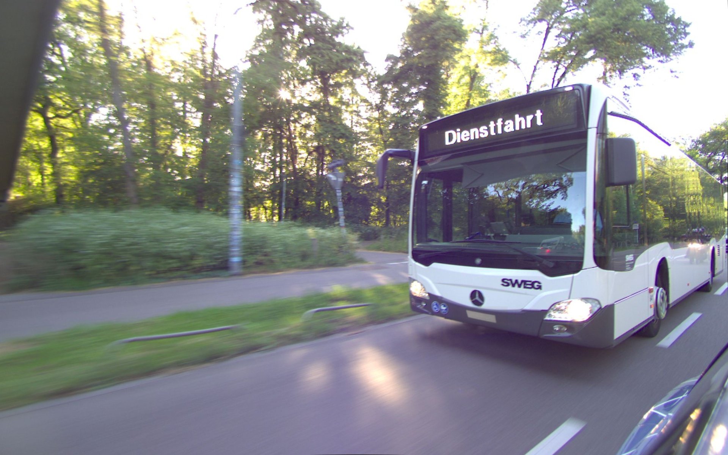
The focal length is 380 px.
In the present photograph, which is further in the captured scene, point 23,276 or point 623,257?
point 23,276

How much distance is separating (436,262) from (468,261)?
1.82ft

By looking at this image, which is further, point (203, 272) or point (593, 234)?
point (203, 272)

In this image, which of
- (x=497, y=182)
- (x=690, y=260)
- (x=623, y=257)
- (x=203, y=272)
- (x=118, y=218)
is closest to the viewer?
(x=623, y=257)

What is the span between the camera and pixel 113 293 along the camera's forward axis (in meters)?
6.93

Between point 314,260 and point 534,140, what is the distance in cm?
787

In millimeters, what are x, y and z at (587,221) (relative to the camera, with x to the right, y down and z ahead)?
(2308, -16, 3800)

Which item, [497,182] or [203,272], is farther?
[203,272]

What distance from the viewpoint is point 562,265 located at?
3.93 meters

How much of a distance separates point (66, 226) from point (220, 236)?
10.2 ft

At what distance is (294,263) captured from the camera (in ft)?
34.7

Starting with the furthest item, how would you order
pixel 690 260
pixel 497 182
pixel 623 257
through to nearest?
pixel 690 260 → pixel 497 182 → pixel 623 257

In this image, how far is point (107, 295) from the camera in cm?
681

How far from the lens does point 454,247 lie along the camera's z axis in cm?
495

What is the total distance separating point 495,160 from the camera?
4.78 m

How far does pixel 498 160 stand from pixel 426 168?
1.12 meters

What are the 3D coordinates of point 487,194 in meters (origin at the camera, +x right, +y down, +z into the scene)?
(2.23, -0.47, 6.56)

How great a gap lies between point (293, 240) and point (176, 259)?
3.54 meters

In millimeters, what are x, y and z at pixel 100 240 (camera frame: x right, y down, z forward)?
(-5357, 355, 7799)

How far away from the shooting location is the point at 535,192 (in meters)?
6.90

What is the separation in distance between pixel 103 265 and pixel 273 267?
3748mm

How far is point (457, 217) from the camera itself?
6211mm

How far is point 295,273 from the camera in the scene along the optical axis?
9.66 meters
